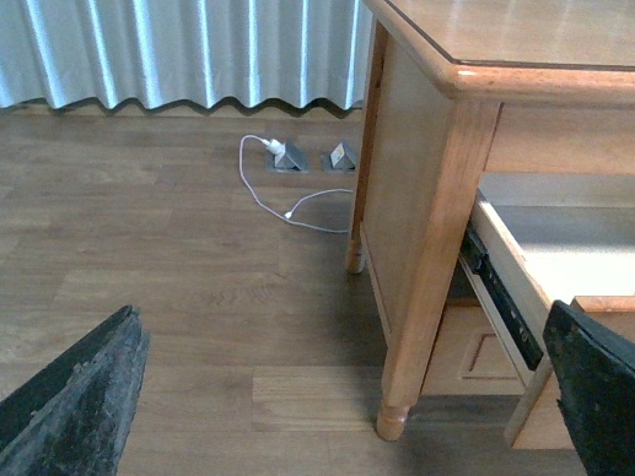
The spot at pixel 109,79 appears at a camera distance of 5.0 ft.
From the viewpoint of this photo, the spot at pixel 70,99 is 5.2 ft away.
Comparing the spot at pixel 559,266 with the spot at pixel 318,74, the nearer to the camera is the spot at pixel 559,266.
